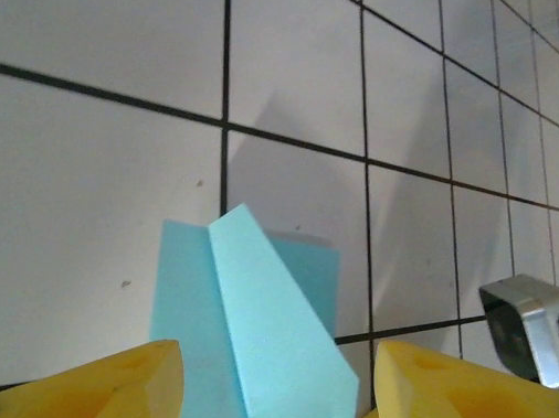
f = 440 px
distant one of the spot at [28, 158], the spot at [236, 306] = the spot at [236, 306]
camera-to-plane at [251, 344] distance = 184 millimeters
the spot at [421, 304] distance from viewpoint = 280 millimeters
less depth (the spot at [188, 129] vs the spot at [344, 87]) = the spot at [188, 129]
